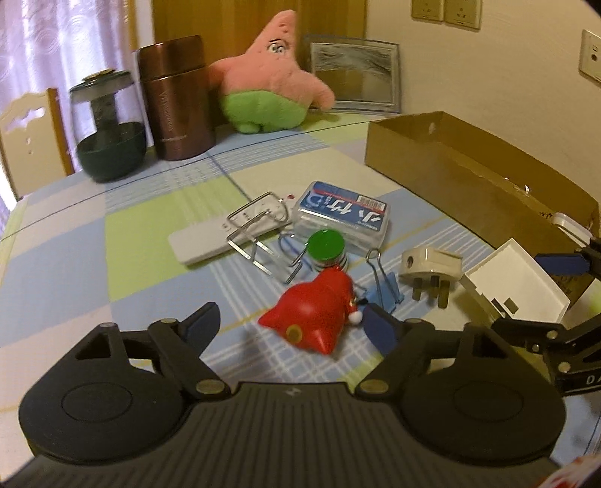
### depth from camera for pixel (461, 56)
No need to be exact.
393 millimeters

### what is distance of pixel (208, 256) to the camera
No need to be exact.
239 millimeters

### In this picture, how far from the camera is pixel (491, 196)? No need to be exact.
230 millimeters

